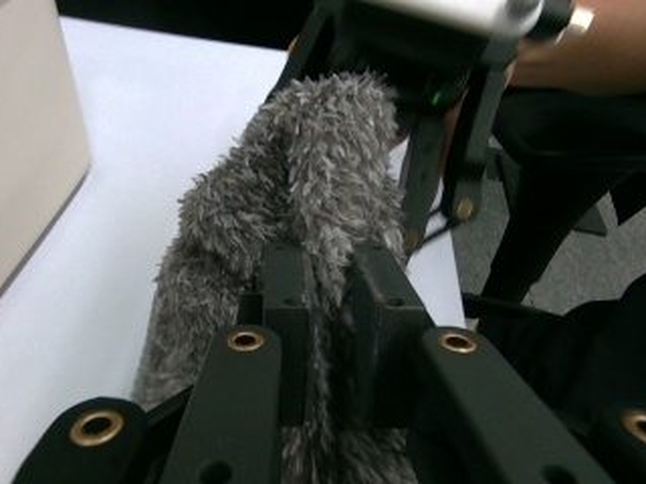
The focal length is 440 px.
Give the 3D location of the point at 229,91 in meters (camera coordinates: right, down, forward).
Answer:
(-0.091, -0.146, 0.416)

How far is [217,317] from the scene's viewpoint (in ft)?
0.309

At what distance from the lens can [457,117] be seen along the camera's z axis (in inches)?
6.79

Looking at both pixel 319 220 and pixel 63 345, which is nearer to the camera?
pixel 319 220

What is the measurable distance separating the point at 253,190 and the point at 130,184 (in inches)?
10.17

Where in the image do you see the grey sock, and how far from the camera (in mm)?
(301, 172), 96 mm

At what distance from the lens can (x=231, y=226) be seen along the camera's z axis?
98 millimetres

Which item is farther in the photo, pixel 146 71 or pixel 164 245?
pixel 146 71

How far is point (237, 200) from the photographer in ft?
0.326

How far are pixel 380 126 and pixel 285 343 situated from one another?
5.6 centimetres

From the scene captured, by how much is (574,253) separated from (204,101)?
46.52 inches

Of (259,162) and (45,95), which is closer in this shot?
(259,162)

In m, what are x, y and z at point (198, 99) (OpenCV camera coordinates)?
(-0.116, -0.133, 0.399)

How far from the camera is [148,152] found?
34.5cm

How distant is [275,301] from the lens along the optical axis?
74 mm

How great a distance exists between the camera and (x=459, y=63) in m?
0.149

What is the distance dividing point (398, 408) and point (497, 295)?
1.847 ft

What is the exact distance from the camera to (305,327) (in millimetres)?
74
